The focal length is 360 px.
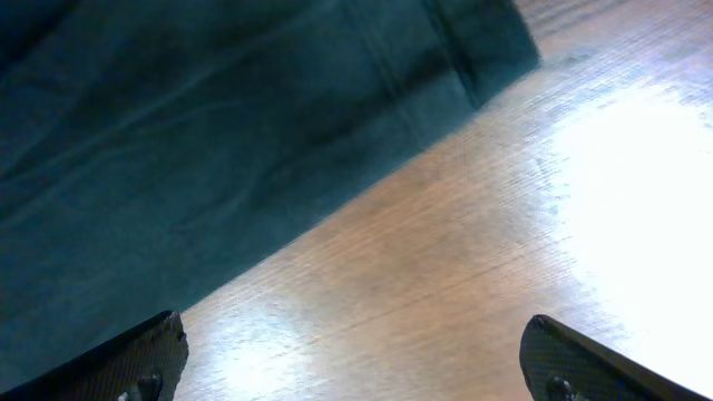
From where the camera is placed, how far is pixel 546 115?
14.9cm

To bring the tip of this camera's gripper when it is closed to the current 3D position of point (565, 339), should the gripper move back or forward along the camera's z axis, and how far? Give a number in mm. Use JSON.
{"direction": "back", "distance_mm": 17}

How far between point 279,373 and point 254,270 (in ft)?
0.274

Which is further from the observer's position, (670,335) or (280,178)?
(670,335)

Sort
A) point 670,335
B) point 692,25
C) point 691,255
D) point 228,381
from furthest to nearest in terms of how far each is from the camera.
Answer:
point 228,381, point 670,335, point 691,255, point 692,25

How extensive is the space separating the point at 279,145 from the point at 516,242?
0.123 meters

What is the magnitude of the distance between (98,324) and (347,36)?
0.233 meters

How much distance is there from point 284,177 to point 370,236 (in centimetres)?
5.1

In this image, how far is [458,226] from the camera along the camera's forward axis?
0.574 ft

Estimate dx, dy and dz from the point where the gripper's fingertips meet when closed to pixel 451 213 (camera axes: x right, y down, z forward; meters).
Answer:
(0.047, -0.028, 0.077)

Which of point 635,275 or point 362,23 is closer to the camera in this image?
point 362,23

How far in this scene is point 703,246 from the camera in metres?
0.168

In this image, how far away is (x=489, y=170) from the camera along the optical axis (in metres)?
0.161

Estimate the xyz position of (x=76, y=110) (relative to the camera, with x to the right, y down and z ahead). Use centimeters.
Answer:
(-12.8, -4.1, 16.6)

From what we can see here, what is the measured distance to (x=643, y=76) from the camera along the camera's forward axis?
0.455 feet

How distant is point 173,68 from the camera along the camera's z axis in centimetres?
15.4

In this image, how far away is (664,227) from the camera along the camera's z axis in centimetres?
16.6

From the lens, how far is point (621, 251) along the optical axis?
17.3cm

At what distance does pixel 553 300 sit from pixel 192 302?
0.202m

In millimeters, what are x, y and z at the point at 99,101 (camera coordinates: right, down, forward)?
(-116, -44, 163)

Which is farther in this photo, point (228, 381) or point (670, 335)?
point (228, 381)

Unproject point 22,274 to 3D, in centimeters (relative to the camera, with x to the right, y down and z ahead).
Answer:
(-19.8, 4.5, 21.5)

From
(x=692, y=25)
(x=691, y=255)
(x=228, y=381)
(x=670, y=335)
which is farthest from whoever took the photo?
(x=228, y=381)

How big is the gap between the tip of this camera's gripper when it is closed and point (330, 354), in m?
0.142

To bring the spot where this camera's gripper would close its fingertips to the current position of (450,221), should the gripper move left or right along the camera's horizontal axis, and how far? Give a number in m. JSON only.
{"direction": "right", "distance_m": 0.047}

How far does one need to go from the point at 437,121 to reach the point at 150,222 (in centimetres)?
15.4

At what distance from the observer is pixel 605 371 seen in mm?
65
